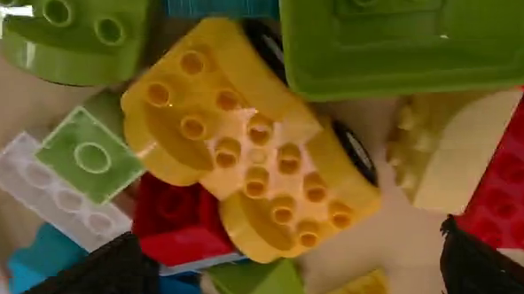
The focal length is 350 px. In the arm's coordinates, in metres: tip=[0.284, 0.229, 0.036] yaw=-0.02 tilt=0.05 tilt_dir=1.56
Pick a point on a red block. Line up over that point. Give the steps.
Red block: at (178, 228)
Going straight down, the gripper lands at: (292, 178)
Offset right in the picture ≈ -0.044 m
Offset up in the picture ≈ -0.020 m
Picture right, in the arm's axes = (cos(yaw), sin(yaw)) = (cos(-0.02), sin(-0.02)) = (1.000, -0.020)
Picture up, in the arm's axes = (-sin(yaw), cos(yaw)) = (0.020, 1.000)
Move = offset right * picture right + offset up * picture up = -0.044 * (1.000, -0.020) + (-0.020) * (0.020, 1.000) = (-0.044, -0.019) m
Target = tip + move = (0.284, 0.229) + (-0.044, -0.019) = (0.240, 0.210) m
Distance to move = sqrt((-0.044)^2 + (-0.019)^2) = 0.048 m
Lined up before the move (within 0.02 m)? 0.048 >= 0.02, so no
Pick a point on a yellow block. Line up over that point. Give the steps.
Yellow block: at (448, 134)
Going straight down, the gripper lands at: (292, 178)
Offset right in the picture ≈ 0.051 m
Offset up in the picture ≈ 0.021 m
Picture right, in the arm's axes = (cos(yaw), sin(yaw)) = (cos(-0.02), sin(-0.02)) = (1.000, -0.020)
Picture up, in the arm's axes = (-sin(yaw), cos(yaw)) = (0.020, 1.000)
Move = offset right * picture right + offset up * picture up = 0.051 * (1.000, -0.020) + 0.021 * (0.020, 1.000) = (0.051, 0.020) m
Target = tip + move = (0.284, 0.229) + (0.051, 0.020) = (0.335, 0.249) m
Distance to move = sqrt(0.051^2 + 0.020^2) = 0.055 m
Lined up before the move (within 0.02 m)? 0.055 >= 0.02, so no
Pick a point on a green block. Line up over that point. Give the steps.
Green block: at (87, 151)
Going straight down, the gripper lands at: (292, 178)
Offset right in the picture ≈ -0.076 m
Offset up in the picture ≈ 0.008 m
Picture right, in the arm's axes = (cos(yaw), sin(yaw)) = (cos(-0.02), sin(-0.02)) = (1.000, -0.020)
Picture up, in the arm's axes = (-sin(yaw), cos(yaw)) = (0.020, 1.000)
Move = offset right * picture right + offset up * picture up = -0.076 * (1.000, -0.020) + 0.008 * (0.020, 1.000) = (-0.076, 0.010) m
Target = tip + move = (0.284, 0.229) + (-0.076, 0.010) = (0.208, 0.239) m
Distance to move = sqrt((-0.076)^2 + 0.010^2) = 0.077 m
Lined up before the move (within 0.02 m)? 0.077 >= 0.02, so no
